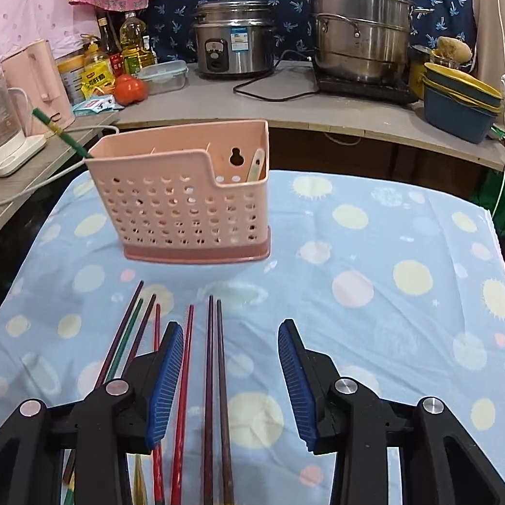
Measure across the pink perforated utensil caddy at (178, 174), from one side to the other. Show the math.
Physical size ≈ 15.8 cm
Opposite edges: (175, 125), (185, 264)
Size in the image = √((185 - 175)² + (264 - 125)²) = 139 px
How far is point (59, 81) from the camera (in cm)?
50.7
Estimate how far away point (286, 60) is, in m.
0.958
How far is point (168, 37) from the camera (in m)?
0.971
